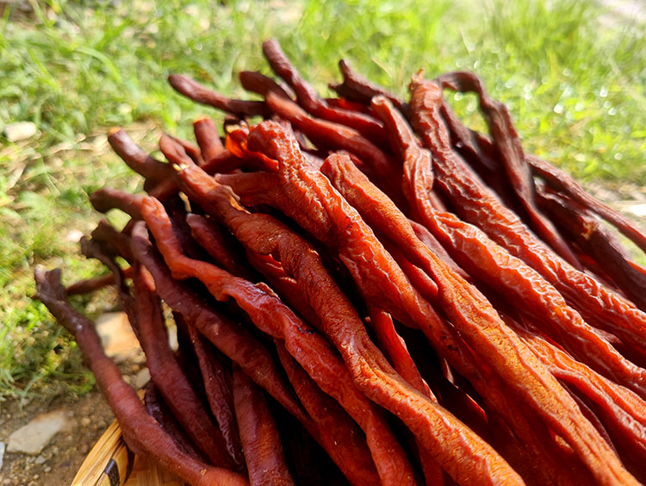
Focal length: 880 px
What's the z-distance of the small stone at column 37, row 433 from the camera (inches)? 29.7in
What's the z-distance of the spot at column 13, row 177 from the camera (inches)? 38.6in
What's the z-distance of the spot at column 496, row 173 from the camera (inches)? 28.7in
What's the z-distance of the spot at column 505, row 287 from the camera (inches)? 23.9in
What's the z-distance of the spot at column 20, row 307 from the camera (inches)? 33.8in
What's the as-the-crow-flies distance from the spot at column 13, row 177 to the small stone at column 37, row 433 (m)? 0.342m
